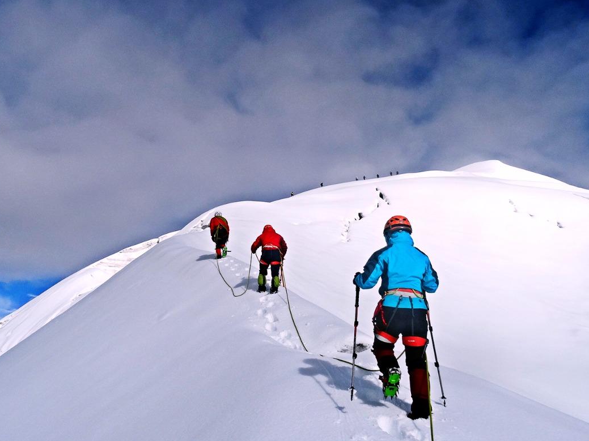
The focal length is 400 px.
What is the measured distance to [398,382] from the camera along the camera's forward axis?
4.93 metres

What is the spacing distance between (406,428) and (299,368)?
1.74m

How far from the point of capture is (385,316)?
526 cm

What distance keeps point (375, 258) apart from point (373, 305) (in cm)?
961

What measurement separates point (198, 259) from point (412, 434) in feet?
38.0

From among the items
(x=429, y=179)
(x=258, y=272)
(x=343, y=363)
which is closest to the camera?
(x=343, y=363)

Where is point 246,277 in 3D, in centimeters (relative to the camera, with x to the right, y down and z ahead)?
(-151, 180, 1258)

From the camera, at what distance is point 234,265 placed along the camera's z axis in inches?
549

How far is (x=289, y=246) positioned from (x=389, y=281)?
45.7ft

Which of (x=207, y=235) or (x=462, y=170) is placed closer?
(x=207, y=235)

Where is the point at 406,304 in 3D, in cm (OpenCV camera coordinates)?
(142, 106, 526)

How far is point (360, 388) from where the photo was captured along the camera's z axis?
5.73 metres

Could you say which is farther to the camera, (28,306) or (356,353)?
(28,306)

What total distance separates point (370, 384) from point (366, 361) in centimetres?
89

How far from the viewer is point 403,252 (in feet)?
18.0

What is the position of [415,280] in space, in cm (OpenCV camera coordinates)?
(156, 78, 538)

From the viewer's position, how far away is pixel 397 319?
5197 mm

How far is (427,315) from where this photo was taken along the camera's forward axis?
213 inches

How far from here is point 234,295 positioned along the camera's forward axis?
10945 mm

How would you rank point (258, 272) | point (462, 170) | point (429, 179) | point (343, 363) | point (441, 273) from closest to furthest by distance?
1. point (343, 363)
2. point (258, 272)
3. point (441, 273)
4. point (429, 179)
5. point (462, 170)

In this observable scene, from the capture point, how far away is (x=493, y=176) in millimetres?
42432

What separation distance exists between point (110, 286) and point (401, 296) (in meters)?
13.8
